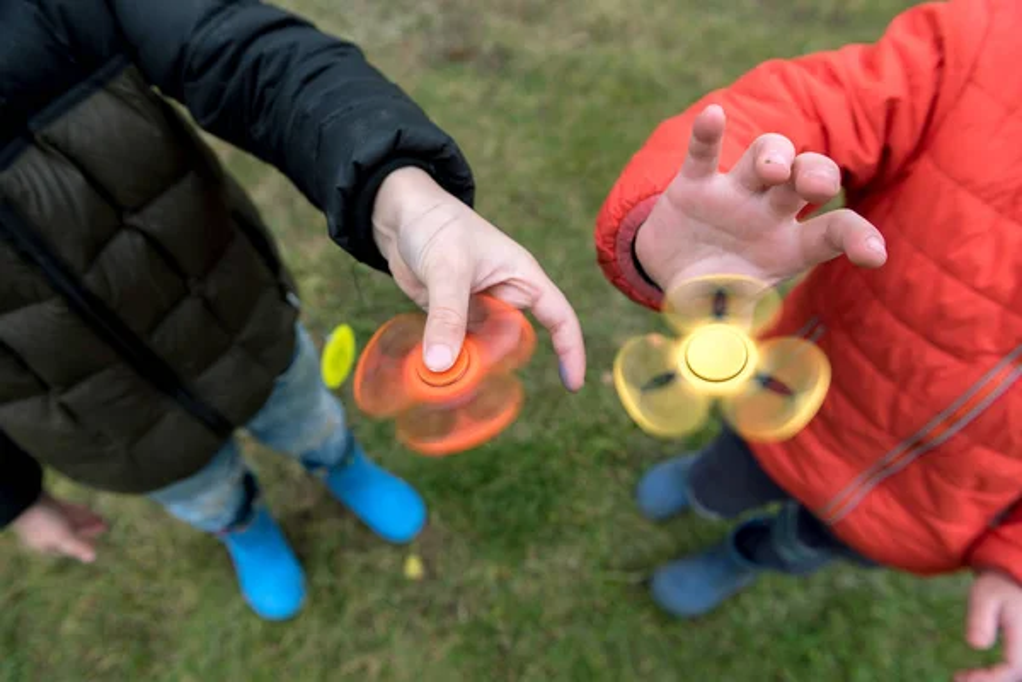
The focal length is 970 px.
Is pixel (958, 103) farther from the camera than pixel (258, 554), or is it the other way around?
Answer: Pixel (258, 554)
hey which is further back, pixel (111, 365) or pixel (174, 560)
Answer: Pixel (174, 560)
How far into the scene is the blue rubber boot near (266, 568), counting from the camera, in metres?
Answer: About 1.52 m
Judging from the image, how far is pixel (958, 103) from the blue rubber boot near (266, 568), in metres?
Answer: About 1.16 m
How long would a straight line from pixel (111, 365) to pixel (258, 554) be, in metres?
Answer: About 0.54 m
